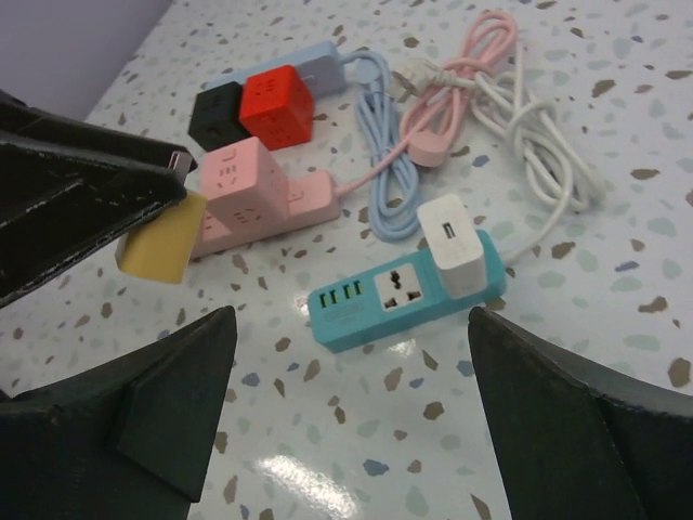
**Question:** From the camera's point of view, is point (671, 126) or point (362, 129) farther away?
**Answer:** Point (362, 129).

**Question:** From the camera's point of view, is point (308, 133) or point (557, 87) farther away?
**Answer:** Point (308, 133).

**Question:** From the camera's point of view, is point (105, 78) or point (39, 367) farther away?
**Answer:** Point (105, 78).

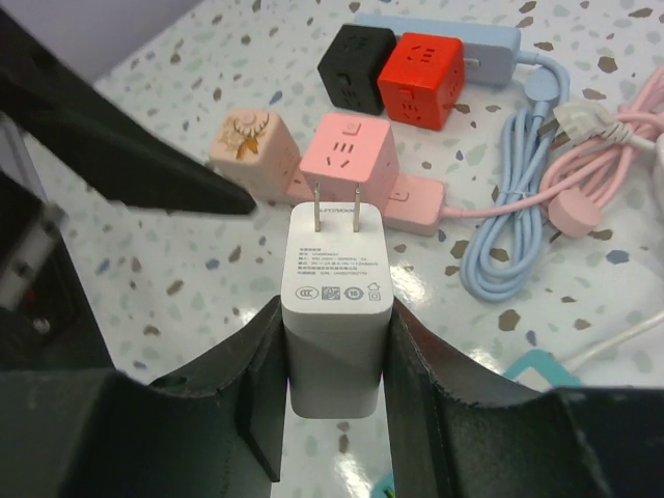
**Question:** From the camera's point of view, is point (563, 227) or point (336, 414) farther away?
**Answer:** Point (563, 227).

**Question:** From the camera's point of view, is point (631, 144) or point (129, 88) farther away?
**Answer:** Point (129, 88).

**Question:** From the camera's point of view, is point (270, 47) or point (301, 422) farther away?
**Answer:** Point (270, 47).

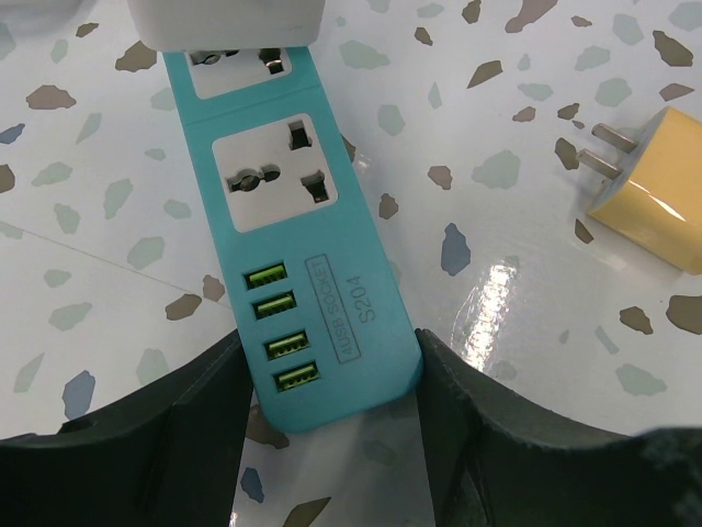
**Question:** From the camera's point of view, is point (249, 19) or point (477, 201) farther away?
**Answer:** Point (477, 201).

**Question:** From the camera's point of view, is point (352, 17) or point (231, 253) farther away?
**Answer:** Point (352, 17).

